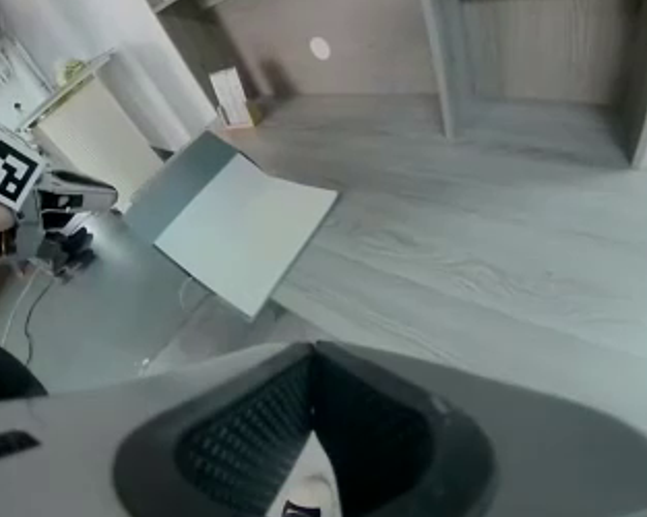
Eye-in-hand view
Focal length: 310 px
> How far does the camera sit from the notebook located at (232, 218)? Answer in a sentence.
The notebook located at (232, 218) is at a depth of 50.0 cm.
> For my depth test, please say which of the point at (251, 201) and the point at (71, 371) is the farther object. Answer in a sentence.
Of the point at (251, 201) and the point at (71, 371), the more distant from the viewpoint is the point at (71, 371).
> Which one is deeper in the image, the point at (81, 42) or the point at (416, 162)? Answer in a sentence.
Of the point at (416, 162) and the point at (81, 42), the one farther from the camera is the point at (81, 42).
